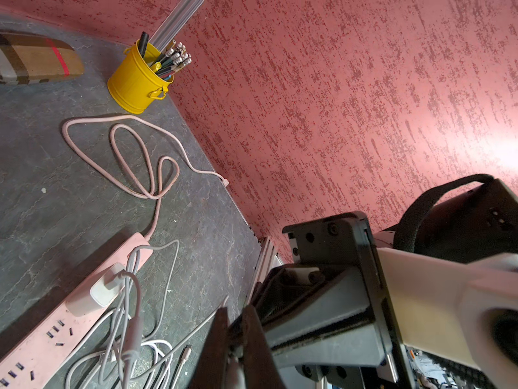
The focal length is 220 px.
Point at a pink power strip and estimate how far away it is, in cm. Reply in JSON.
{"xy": [27, 368], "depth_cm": 21.3}
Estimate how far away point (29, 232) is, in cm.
27.7
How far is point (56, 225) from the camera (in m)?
0.30
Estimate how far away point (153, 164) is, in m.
0.51
